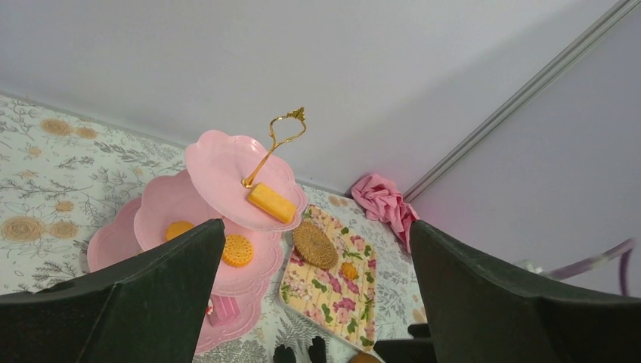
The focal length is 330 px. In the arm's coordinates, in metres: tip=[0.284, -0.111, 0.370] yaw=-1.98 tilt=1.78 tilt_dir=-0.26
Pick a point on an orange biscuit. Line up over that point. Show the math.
Orange biscuit: pixel (239, 249)
Spot straight below the gripper: below the image
Offset right in the image ≈ 0.035 m
Offset up in the image ≈ 0.192 m
Image right, in the arm's axes = (cos(yaw), sin(yaw)) = (cos(-1.98), sin(-1.98)) = (-0.398, -0.917)
Image up, in the arm's axes = (-sin(yaw), cos(yaw)) = (0.917, -0.398)
Move = offset right × image right + offset up × image up = 0.035 × (-0.398, -0.917) + 0.192 × (0.917, -0.398) = (0.162, -0.109) m
Goal = tip + move = (0.284, -0.111) + (0.162, -0.109) = (0.446, -0.220) m
Length of the move = √(0.162² + (-0.109)²) = 0.195 m
Lined up before moving (within 0.02 m)? 0.195 ≥ 0.02, so no
